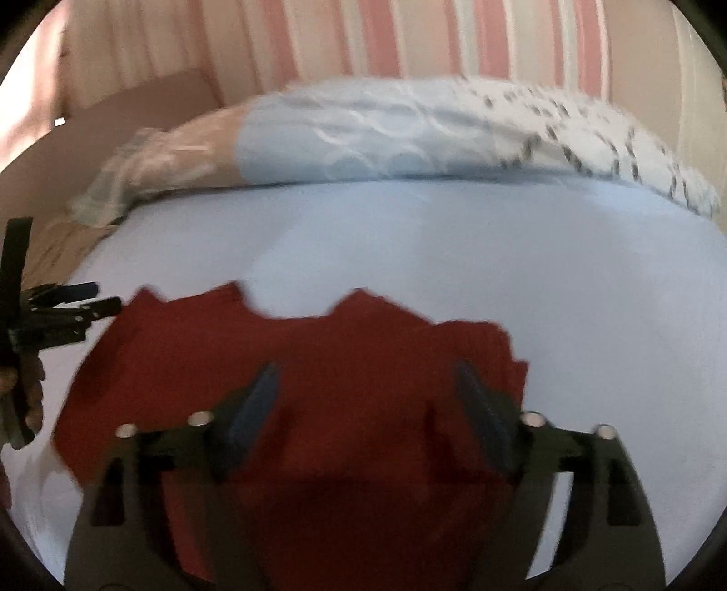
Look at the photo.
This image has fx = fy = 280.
Prompt: Now find how far point [182, 343] is from the garment at [321, 348]. No need to be exact. Tell me briefly.
Response: The garment at [321, 348] and point [182, 343] are 143 mm apart.

Prompt: How far off is point [179, 130] from point [464, 254]? No need to be exact. Tell me briefly.
Response: From point [464, 254] to point [179, 130] it is 847 mm.

Prompt: How far is the garment at [321, 348] from where the picture was taken? No need to be exact. Use a full sentence.
Response: The photo places the garment at [321, 348] at a depth of 193 mm.

Prompt: Determine the additional camera distance of point [179, 130] over point [269, 169]. No need to be exact. Use a full sentence.
Response: From the viewpoint, point [179, 130] is farther than point [269, 169] by approximately 109 mm.

Prompt: Distance of point [464, 254] from the lens? No need to be exact. Tell me briefly.
Response: Looking through the camera, point [464, 254] is about 291 mm away.

Prompt: What's the depth of point [182, 343] in this frame? No need to be exact. Tell me briefly.
Response: The photo places point [182, 343] at a depth of 221 mm.

